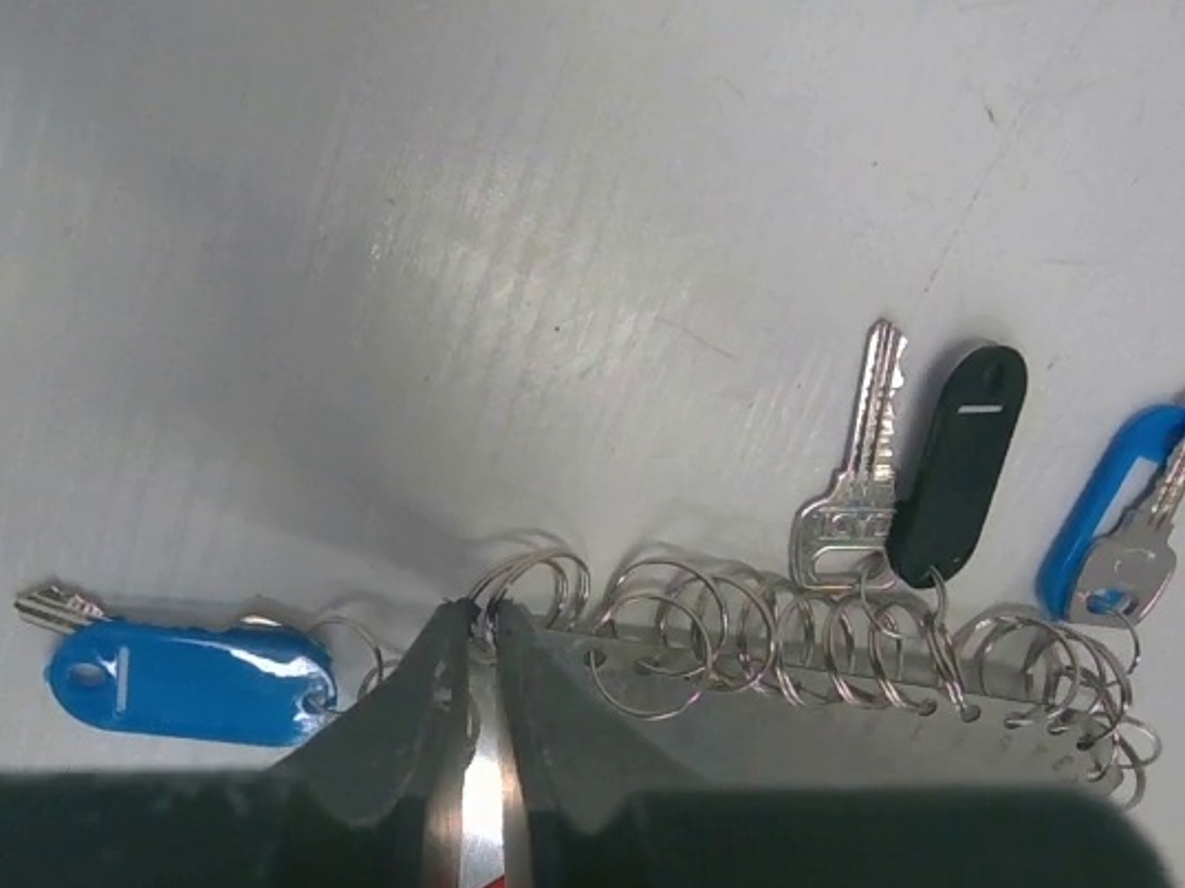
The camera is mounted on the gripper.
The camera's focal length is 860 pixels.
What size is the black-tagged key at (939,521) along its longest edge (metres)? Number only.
0.048
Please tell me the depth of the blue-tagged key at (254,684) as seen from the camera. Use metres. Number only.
0.149
